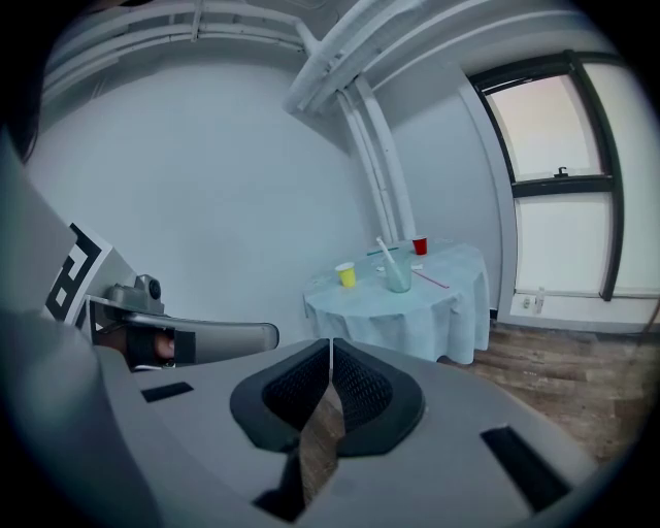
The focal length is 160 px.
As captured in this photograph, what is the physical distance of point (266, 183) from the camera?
88.0cm

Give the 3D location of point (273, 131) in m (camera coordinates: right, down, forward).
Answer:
(-0.405, -0.931, 0.878)

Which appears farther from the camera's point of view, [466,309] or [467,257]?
[467,257]

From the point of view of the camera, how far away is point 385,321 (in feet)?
1.17

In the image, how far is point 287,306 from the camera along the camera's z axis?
97.7cm

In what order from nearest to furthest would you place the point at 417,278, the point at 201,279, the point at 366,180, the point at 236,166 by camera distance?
the point at 417,278 → the point at 201,279 → the point at 236,166 → the point at 366,180

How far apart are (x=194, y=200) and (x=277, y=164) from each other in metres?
0.57

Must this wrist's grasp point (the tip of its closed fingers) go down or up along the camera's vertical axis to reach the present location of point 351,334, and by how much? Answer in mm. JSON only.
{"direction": "down", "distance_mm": 143}

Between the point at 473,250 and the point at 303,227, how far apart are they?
0.95 metres

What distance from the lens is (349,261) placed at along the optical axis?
2.983ft

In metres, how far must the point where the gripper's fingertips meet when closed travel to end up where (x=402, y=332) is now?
0.33

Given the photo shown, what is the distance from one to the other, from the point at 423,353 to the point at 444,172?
3.460 feet

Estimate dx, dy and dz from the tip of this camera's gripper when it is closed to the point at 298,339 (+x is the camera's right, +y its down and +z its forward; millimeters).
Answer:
(-221, 490, 913)

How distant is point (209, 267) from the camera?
0.71 meters

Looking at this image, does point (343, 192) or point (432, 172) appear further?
point (343, 192)

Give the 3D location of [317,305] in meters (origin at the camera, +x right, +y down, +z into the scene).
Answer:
(-0.046, 0.144, 0.506)

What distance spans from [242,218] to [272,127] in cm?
72.0

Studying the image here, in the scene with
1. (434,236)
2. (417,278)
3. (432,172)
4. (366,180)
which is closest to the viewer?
(417,278)

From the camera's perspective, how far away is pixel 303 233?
1.05 meters

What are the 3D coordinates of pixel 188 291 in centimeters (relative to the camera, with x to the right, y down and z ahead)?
(-73.7, 14.9, 63.3)

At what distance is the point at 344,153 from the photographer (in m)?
1.26

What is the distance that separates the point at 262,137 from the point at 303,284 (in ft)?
3.44

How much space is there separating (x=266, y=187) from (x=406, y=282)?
938 millimetres

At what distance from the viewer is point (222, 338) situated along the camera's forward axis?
8.1 cm

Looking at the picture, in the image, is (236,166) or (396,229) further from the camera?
(396,229)

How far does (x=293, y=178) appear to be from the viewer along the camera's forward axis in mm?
989

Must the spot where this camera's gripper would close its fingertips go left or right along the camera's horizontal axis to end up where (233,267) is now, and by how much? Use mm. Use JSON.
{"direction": "left", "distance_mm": 533}
